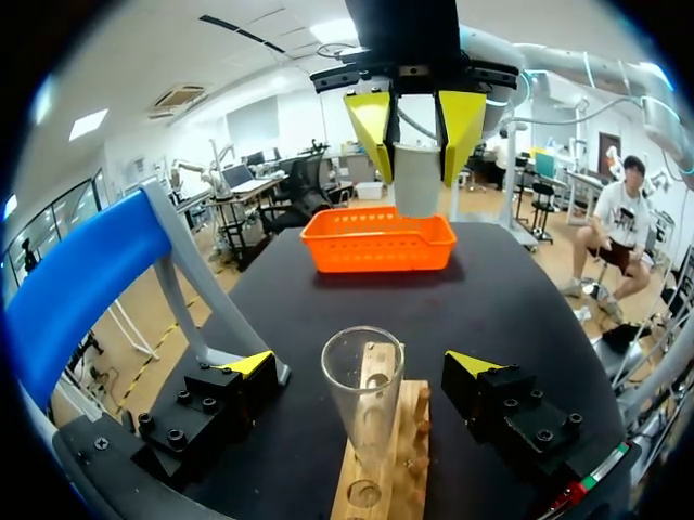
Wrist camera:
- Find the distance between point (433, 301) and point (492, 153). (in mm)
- about 4777 mm
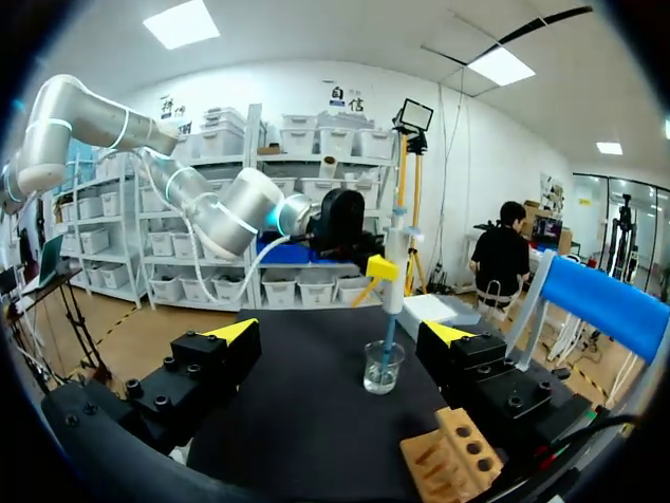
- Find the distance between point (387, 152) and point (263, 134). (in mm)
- about 1175 mm
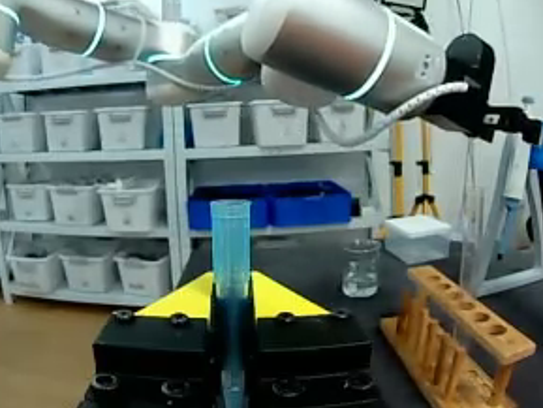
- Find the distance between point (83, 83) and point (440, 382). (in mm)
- about 2125 mm
